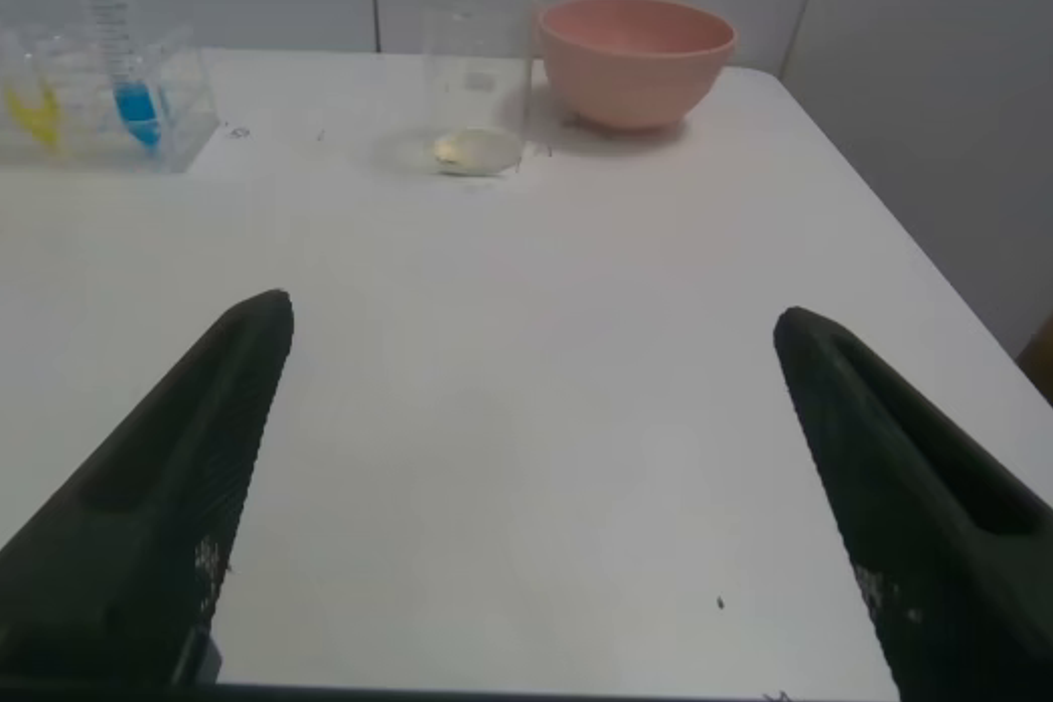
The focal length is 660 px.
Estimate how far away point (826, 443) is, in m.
0.099
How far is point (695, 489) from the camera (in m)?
0.266
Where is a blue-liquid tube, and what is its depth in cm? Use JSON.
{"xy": [123, 49], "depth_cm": 40.9}
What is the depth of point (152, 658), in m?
0.068
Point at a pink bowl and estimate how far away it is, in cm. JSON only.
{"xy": [659, 69], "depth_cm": 44.3}
